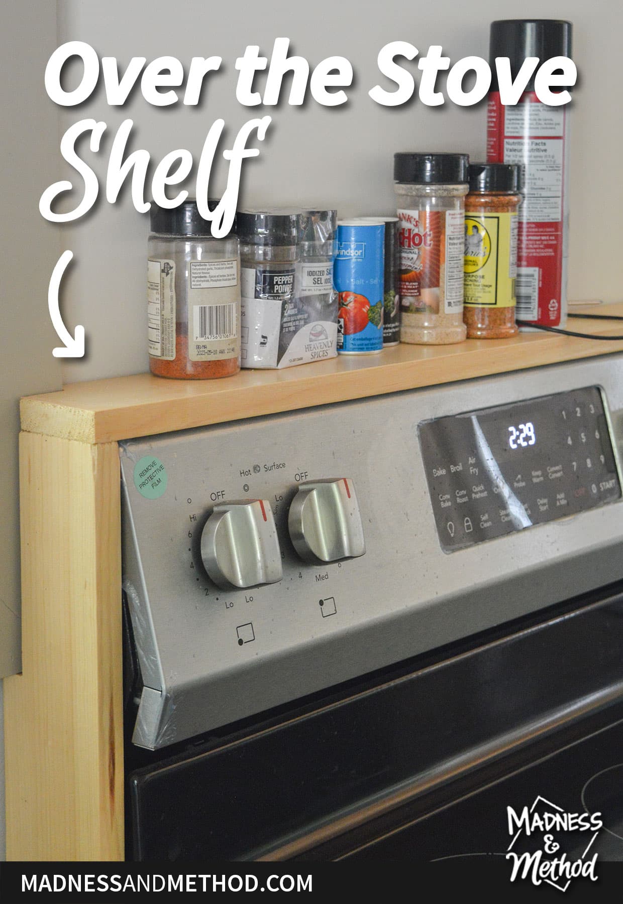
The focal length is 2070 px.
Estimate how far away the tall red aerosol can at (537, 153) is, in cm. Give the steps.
Opposite edges: (529, 19), (523, 320)
True span ≈ 23.4 cm
Apparent span = √((529 − 523)² + (320 − 19)²) = 301 px
Depth = focal length × true span ÷ apparent span = 2070 × 23.4 ÷ 301 = 160.9 cm
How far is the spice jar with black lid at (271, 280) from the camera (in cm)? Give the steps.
Opposite edges: (267, 211), (267, 369)
True span ≈ 10.9 cm
Apparent span = 369 − 211 = 158 px
Depth = focal length × true span ÷ apparent span = 2070 × 10.9 ÷ 158 = 142.8 cm
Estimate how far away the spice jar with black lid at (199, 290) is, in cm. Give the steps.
Opposite edges: (193, 201), (193, 379)
True span ≈ 11.8 cm
Apparent span = 379 − 201 = 178 px
Depth = focal length × true span ÷ apparent span = 2070 × 11.8 ÷ 178 = 137.2 cm
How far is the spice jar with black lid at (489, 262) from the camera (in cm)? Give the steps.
Opposite edges: (494, 163), (488, 339)
True span ≈ 13.3 cm
Apparent span = √((494 − 488)² + (339 − 163)²) = 176 px
Depth = focal length × true span ÷ apparent span = 2070 × 13.3 ÷ 176 = 156.4 cm
